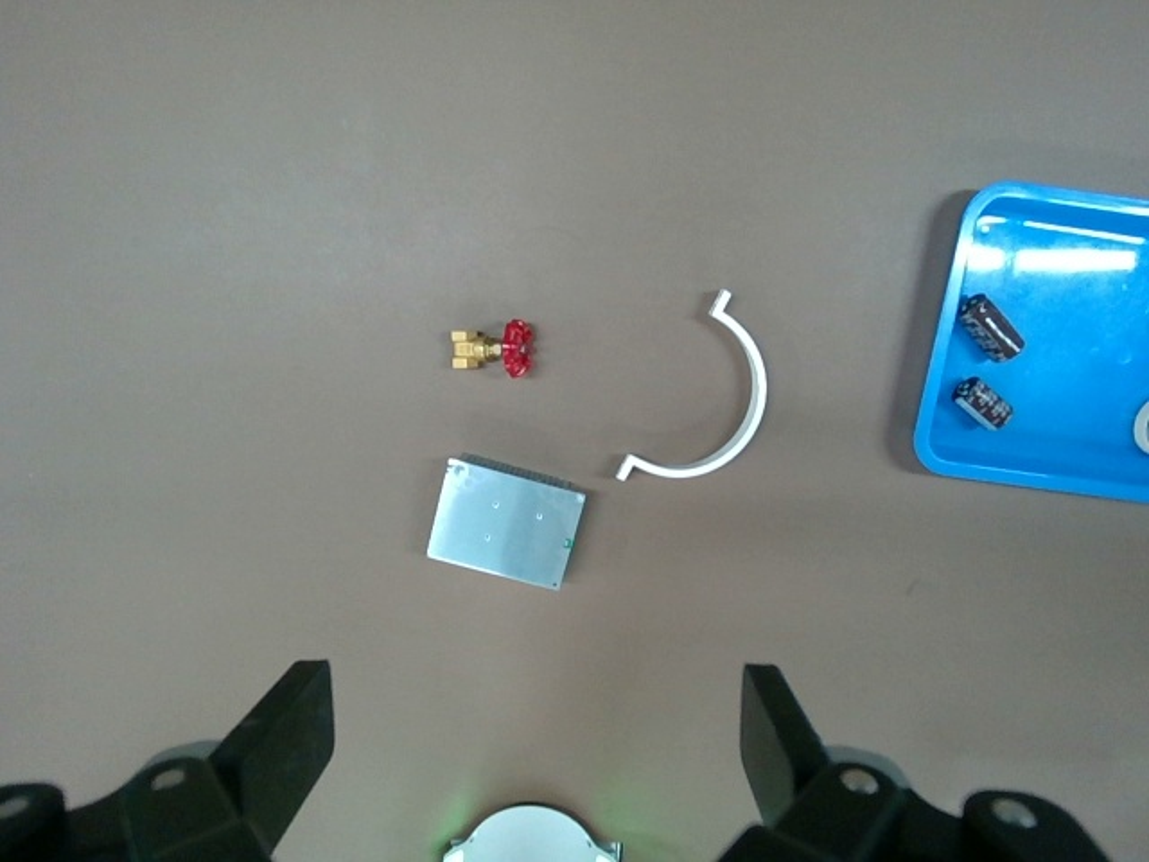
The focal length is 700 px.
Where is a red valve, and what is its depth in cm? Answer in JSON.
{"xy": [516, 336], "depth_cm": 61.6}
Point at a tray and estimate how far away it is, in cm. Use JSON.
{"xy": [1054, 255], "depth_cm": 63.7}
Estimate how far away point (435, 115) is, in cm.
62.0
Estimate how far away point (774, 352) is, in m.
0.656
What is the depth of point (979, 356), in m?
0.653
